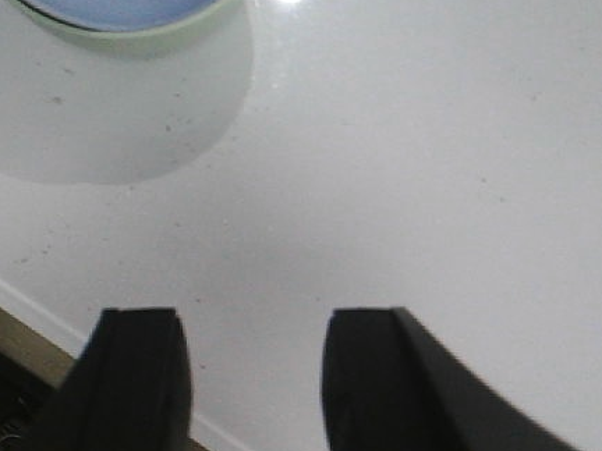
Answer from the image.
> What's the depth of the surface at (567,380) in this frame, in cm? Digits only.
32
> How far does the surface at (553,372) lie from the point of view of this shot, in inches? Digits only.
13
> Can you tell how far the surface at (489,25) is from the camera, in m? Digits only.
0.36
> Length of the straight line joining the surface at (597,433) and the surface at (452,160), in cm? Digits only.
13
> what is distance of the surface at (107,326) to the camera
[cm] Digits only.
10
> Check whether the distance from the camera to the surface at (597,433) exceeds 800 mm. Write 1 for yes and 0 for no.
0
